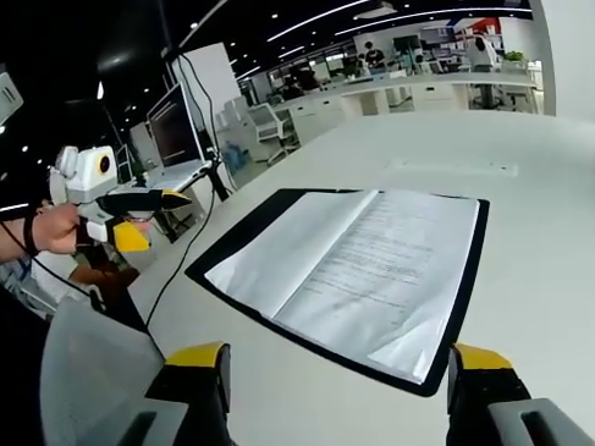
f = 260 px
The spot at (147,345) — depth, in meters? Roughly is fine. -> The depth is 0.34 meters.
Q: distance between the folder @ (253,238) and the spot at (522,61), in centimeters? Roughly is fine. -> Just about 541 centimeters.
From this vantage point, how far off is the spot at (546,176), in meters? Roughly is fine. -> Somewhere near 0.31 meters.
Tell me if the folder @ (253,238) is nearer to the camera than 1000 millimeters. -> yes
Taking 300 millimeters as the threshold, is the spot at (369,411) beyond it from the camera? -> no
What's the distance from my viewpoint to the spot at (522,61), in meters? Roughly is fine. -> About 2.57 meters from the camera.
